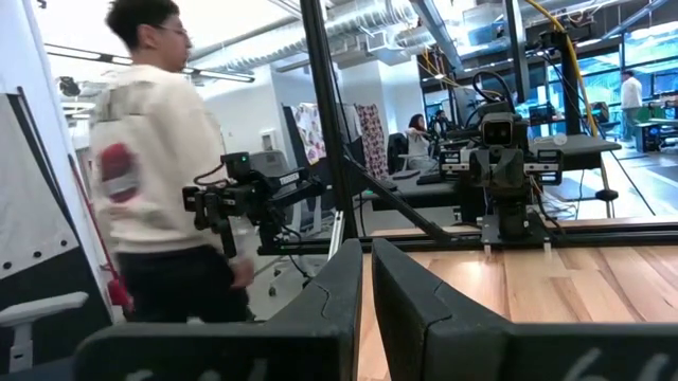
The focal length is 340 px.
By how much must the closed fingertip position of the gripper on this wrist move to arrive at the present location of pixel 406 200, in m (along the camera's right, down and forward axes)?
(0.228, 0.011, 1.064)

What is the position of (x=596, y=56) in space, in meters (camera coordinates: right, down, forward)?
(3.313, -1.718, 4.331)

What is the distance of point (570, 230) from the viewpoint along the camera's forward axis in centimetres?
70.5

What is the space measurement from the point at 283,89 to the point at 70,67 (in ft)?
7.991

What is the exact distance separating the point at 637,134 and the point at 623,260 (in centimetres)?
510.7

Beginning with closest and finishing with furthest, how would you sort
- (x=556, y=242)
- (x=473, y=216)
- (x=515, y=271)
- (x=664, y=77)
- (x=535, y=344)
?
(x=535, y=344), (x=515, y=271), (x=556, y=242), (x=473, y=216), (x=664, y=77)

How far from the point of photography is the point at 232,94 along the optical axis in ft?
15.684

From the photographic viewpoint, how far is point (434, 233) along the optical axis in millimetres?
765

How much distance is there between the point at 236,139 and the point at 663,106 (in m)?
5.448

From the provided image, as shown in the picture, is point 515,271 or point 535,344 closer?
point 535,344

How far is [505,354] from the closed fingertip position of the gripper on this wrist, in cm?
6.9

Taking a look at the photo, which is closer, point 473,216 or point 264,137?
point 473,216

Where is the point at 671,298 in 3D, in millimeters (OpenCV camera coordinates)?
(427, 136, 436)

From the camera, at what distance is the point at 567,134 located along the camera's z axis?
1.269m

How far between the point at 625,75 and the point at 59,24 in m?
6.195

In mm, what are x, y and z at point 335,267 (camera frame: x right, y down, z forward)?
(0, 18, 84)

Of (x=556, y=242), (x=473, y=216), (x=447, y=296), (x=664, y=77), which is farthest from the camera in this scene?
(x=664, y=77)

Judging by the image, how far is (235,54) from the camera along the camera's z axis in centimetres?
448.2

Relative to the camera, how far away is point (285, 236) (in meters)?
0.967

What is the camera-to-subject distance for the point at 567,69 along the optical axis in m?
1.153

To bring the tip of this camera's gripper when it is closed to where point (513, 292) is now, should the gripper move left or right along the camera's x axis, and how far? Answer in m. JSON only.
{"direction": "right", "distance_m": 0.256}

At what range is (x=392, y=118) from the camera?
4857 mm

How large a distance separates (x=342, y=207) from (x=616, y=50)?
5242 mm

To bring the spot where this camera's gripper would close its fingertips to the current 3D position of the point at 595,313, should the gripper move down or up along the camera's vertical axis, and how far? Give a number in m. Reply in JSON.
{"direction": "down", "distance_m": 0.135}

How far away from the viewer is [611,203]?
118.5cm

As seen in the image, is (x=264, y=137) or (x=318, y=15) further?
(x=264, y=137)

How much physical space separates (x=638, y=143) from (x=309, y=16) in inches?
209.67
